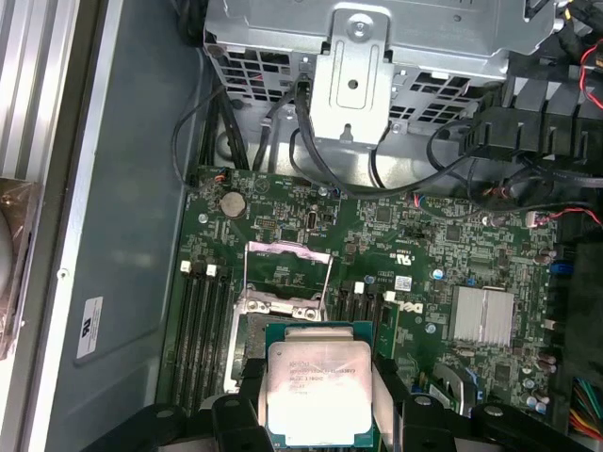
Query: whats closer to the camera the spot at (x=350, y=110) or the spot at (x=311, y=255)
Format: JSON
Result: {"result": "spot at (x=350, y=110)"}
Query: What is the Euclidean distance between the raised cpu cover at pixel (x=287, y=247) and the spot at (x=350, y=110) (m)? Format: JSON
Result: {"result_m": 0.121}
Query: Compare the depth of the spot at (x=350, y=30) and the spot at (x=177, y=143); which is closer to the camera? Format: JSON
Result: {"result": "spot at (x=350, y=30)"}
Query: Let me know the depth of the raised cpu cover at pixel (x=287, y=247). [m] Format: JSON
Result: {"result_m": 0.302}
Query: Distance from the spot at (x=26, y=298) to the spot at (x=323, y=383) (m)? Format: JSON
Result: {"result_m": 0.129}
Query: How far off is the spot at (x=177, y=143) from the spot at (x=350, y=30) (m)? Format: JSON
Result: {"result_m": 0.144}
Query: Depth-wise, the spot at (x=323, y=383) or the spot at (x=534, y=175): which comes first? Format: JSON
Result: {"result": "spot at (x=323, y=383)"}
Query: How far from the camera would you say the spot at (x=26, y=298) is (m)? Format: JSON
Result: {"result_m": 0.155}
